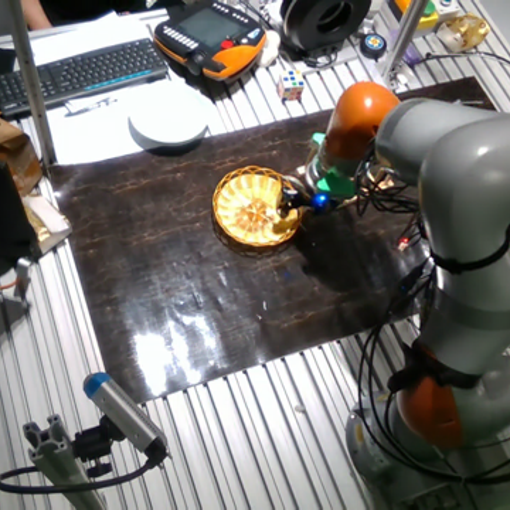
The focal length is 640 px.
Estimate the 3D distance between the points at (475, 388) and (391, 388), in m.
0.134
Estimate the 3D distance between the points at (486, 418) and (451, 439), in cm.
6.1
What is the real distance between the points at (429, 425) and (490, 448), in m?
0.110
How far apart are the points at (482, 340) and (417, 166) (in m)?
0.270
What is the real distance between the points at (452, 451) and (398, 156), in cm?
45.6
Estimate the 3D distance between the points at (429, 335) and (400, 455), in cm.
31.8
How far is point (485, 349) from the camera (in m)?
0.901
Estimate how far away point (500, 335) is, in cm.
89.1
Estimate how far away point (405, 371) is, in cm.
98.7
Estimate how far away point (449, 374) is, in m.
0.927
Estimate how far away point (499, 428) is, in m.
0.961
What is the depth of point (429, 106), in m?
0.967
